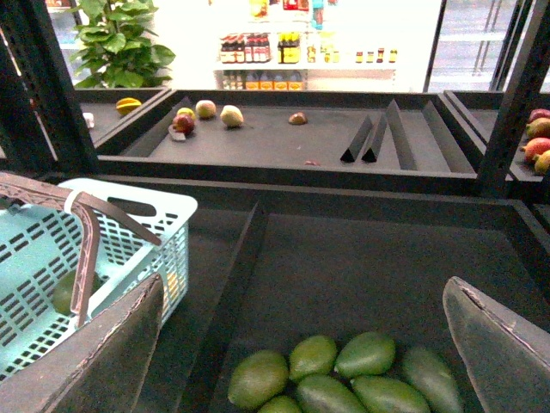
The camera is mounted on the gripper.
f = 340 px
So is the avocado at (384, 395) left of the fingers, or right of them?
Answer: Right
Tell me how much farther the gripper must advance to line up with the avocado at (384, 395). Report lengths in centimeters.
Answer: 17.7 centimeters
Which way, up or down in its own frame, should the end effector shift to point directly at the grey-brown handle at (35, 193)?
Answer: Down
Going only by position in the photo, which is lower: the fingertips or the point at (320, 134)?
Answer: The fingertips
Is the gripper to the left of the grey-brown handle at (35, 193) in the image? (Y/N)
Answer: N
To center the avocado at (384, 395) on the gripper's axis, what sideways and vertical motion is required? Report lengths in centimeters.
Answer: Right by 12.8 centimeters, down by 34.4 centimeters
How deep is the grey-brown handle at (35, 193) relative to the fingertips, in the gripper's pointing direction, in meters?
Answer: 0.257 meters
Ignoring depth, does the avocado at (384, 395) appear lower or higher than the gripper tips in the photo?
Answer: Lower
